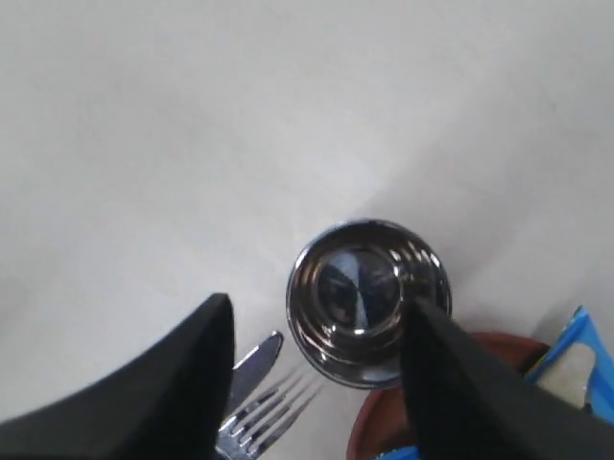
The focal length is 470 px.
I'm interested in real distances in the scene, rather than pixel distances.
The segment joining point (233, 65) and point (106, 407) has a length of 249 mm.
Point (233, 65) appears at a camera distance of 288 mm.
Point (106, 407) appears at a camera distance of 69 mm.
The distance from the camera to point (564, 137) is 273 mm.
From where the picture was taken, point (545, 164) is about 272 mm away.
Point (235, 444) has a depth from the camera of 269 mm.
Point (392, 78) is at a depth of 282 mm.
